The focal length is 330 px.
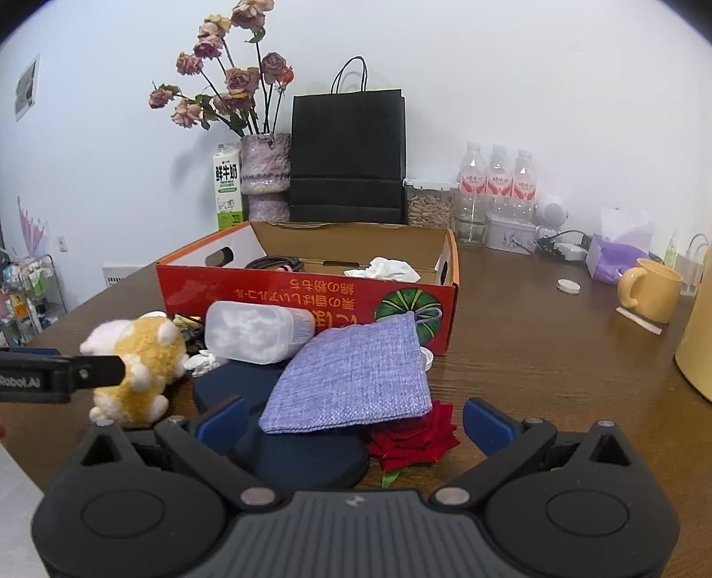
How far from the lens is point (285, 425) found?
0.176m

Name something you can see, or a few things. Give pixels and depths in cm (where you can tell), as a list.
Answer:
- pouch (356, 378): 19.1 cm
- yellow mug (651, 289)
- red fabric flower (414, 440): 18.2 cm
- milk carton (228, 187): 74.9 cm
- black paper bag (349, 156): 64.6 cm
- box (312, 302): 30.1 cm

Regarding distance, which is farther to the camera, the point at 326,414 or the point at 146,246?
the point at 146,246

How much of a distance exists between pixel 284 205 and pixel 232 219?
0.490 ft

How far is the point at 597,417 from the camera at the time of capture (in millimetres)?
217

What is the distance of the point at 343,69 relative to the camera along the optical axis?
2.038ft

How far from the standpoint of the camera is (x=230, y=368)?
0.782ft

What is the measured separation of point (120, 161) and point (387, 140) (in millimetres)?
988

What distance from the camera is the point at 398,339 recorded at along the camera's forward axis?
215 mm

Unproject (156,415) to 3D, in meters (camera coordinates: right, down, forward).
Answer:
(-0.151, 0.071, 0.209)

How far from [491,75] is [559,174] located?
0.951 feet

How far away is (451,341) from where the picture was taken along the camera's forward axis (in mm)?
325

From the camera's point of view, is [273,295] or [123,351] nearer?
[123,351]

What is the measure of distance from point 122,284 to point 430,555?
625 millimetres

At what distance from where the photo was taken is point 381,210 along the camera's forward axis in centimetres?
67.9

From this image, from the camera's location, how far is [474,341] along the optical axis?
323mm

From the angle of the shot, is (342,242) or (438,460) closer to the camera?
(438,460)

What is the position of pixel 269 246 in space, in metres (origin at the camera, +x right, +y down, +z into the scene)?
(-0.147, -0.126, 0.534)
